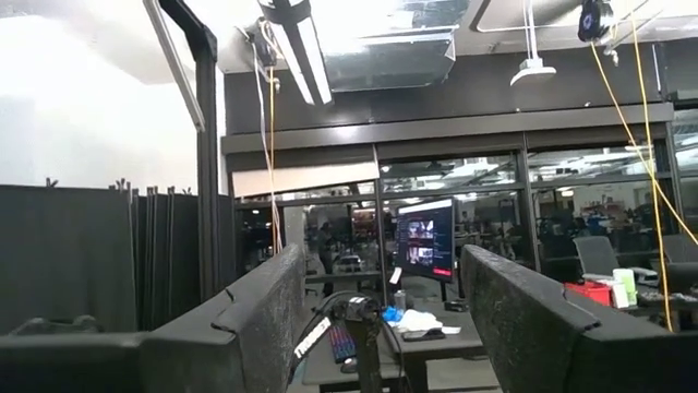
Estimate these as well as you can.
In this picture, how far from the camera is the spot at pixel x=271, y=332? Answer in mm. 74 mm
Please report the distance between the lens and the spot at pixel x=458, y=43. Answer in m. 3.42 m
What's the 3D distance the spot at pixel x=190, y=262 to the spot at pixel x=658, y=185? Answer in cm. 418 cm
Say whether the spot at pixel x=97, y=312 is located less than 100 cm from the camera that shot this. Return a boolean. False
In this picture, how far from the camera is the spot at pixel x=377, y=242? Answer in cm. 358 cm
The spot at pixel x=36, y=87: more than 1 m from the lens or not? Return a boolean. True
